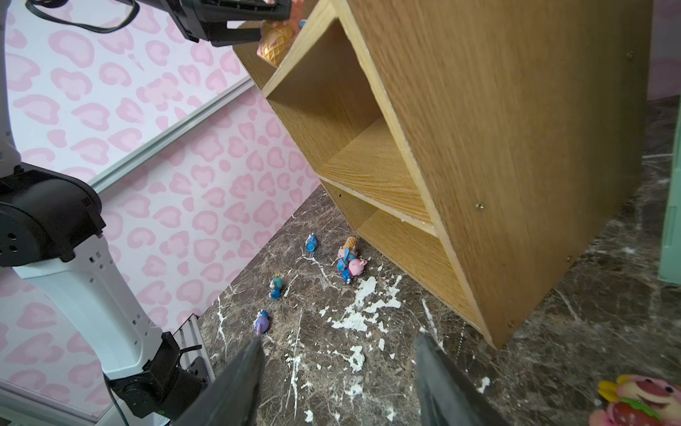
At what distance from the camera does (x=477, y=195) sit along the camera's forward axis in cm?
17.7

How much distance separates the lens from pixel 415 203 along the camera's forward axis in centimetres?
21.7

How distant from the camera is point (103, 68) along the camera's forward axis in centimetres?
57.0

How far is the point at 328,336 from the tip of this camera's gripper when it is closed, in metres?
0.322

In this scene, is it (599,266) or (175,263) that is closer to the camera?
(599,266)

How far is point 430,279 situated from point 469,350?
0.295 ft

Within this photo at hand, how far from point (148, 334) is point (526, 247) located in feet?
1.680

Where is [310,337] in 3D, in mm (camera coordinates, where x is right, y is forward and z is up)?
(-46, 405, -196)

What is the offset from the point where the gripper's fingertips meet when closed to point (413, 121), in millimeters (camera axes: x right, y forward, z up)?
(43, 43, 101)

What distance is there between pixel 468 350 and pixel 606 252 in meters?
0.181

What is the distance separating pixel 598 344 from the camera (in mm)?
216

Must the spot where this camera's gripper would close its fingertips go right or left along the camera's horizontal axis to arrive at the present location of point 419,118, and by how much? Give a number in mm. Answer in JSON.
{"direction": "right", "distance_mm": 47}

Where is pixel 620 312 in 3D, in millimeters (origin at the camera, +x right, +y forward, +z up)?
(265, 223, -86)

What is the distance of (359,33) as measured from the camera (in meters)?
0.115

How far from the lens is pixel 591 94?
7.92 inches

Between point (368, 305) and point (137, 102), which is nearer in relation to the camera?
point (368, 305)

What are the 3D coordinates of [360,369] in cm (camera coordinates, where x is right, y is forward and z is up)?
(3.1, 32.0, -19.4)

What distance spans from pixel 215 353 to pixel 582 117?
26.59 inches

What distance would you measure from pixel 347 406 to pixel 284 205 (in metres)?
0.665

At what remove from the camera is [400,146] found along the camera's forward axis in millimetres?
147

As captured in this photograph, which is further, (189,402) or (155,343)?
(189,402)

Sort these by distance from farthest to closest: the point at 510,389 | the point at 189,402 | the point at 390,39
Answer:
the point at 189,402 → the point at 510,389 → the point at 390,39

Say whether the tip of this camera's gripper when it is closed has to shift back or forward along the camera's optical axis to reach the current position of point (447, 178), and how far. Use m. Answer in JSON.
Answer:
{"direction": "forward", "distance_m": 0.065}

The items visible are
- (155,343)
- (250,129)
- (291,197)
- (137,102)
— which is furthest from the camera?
(291,197)

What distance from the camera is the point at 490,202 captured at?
0.184 m

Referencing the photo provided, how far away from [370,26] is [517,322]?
0.966ft

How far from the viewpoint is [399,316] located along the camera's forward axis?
0.342 meters
